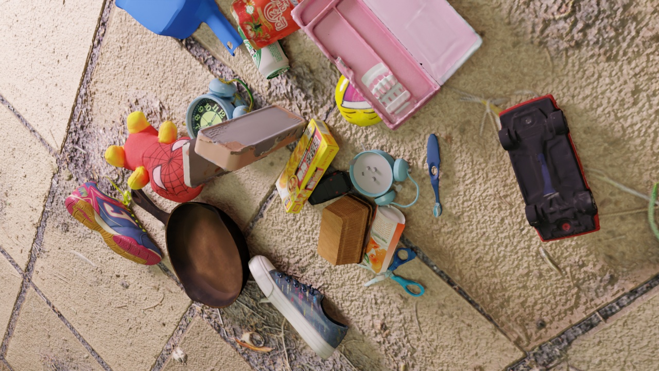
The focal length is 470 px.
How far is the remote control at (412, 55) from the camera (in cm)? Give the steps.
Opposite edges: (387, 28), (442, 83)
Physical size across the view: about 11.3 cm
Size in the image = sqrt((442 - 387)^2 + (83 - 28)^2) = 78 px
Depth = focal length * physical size / size in the image = 470 * 11.3 / 78 = 68.1 cm
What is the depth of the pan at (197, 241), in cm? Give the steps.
Opposite edges: (140, 189), (207, 305)
Physical size across the view: about 28.2 cm
Size in the image = sqrt((207 - 140)^2 + (305 - 189)^2) = 134 px
Depth = focal length * physical size / size in the image = 470 * 28.2 / 134 = 98.9 cm
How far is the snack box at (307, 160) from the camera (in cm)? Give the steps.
Opposite edges: (328, 127), (284, 208)
Physical size across the view: about 15.5 cm
Size in the image = sqrt((328 - 284)^2 + (208 - 127)^2) = 92 px
Depth = focal length * physical size / size in the image = 470 * 15.5 / 92 = 79.2 cm
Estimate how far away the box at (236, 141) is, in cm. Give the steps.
Opposite edges: (183, 172), (306, 121)
Physical size across the view: about 20.8 cm
Size in the image = sqrt((306 - 183)^2 + (172 - 121)^2) = 133 px
Depth = focal length * physical size / size in the image = 470 * 20.8 / 133 = 73.5 cm
